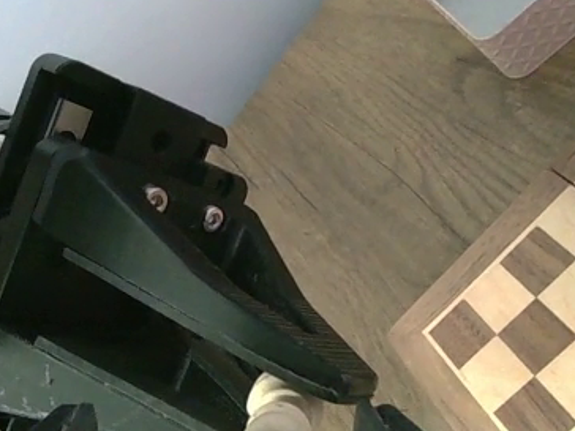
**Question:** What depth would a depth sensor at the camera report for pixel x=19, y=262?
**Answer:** 136 millimeters

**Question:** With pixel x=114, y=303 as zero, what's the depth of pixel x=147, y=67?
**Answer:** 513 millimeters

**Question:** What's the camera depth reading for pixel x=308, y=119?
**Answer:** 586 millimeters

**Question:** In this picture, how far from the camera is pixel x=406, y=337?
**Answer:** 400 millimeters

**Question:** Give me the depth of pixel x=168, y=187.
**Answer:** 148 millimeters

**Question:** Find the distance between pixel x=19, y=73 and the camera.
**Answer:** 608 millimeters

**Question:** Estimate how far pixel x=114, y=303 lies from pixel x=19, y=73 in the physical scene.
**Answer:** 538 millimeters

